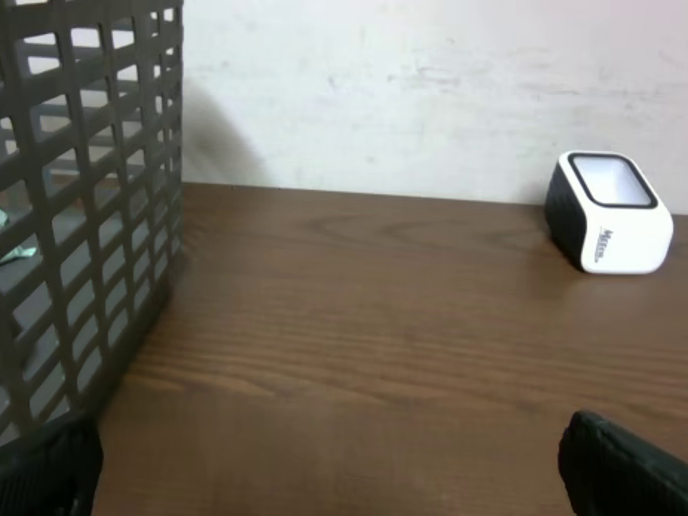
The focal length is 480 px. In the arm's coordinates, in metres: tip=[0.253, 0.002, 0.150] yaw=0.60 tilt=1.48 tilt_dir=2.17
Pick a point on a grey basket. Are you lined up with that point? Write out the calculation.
Grey basket: pixel (18, 97)
Spot straight below the gripper: below the picture
Gap right in the picture ~ -0.107 m
Gap up in the picture ~ 0.102 m
Picture right, in the arm's axes = (cos(yaw), sin(yaw)) = (cos(0.60), sin(0.60)) = (0.825, 0.565)
Picture up, in the arm's axes = (-sin(yaw), cos(yaw)) = (-0.565, 0.825)
Move = gap right * picture right + gap up * picture up = -0.107 * (0.825, 0.565) + 0.102 * (-0.565, 0.825) = (-0.146, 0.024) m
Target = tip + move = (0.253, 0.002) + (-0.146, 0.024) = (0.107, 0.026) m
Length of the move = sqrt((-0.146)**2 + 0.024**2) = 0.148 m
Lined up (within 0.02 m)? 0.148 >= 0.02, so no
